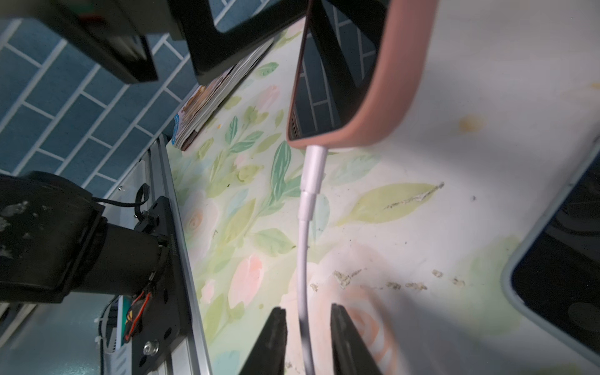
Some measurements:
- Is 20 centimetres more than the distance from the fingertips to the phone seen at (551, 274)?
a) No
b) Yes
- b
